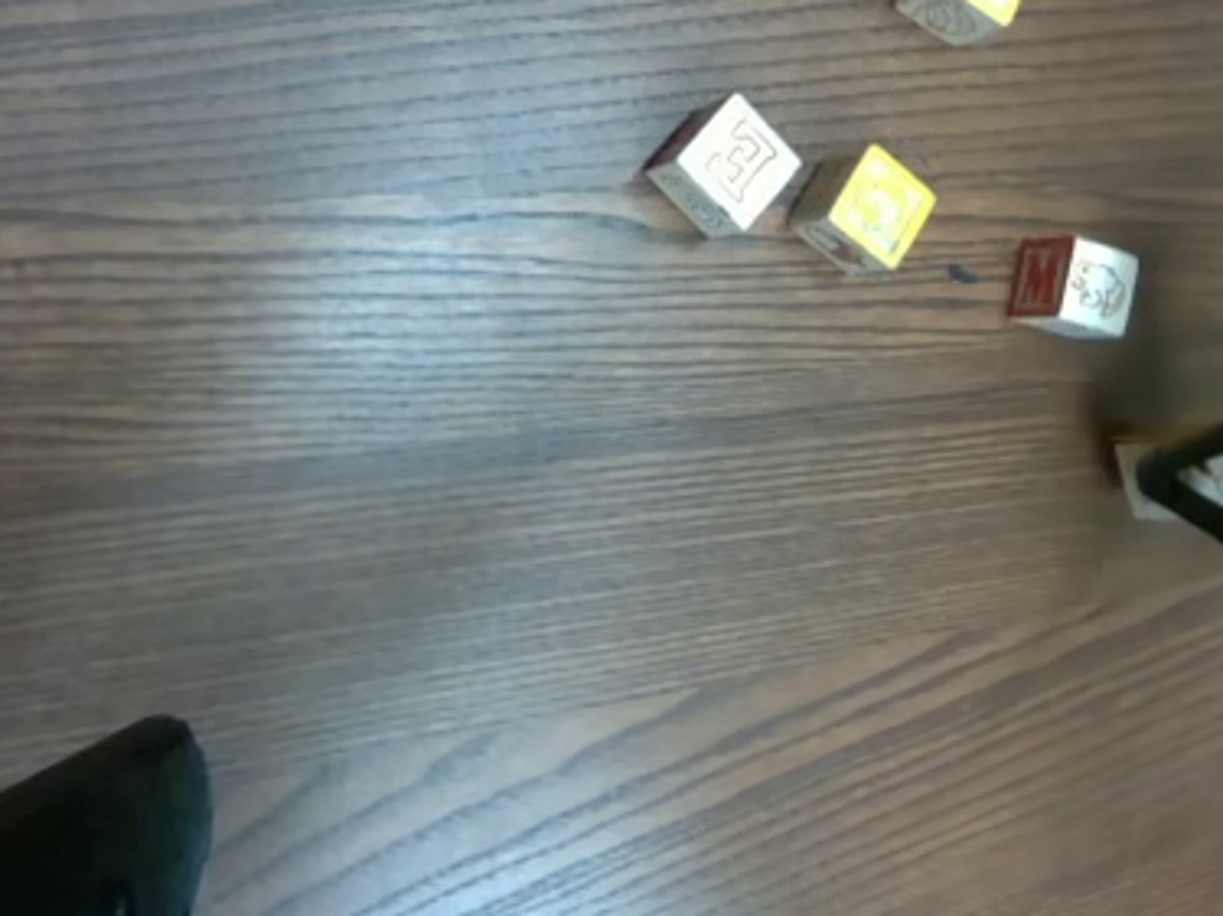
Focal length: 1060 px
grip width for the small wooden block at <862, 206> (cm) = 4
